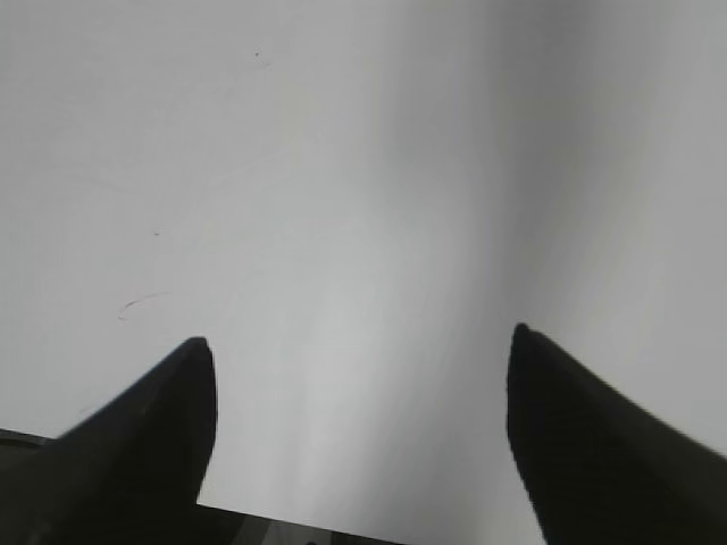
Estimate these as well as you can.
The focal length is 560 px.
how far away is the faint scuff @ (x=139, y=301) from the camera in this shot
Maybe 34.1cm.
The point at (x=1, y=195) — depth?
That's 34.3cm.
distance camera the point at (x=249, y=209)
32.7cm or so.
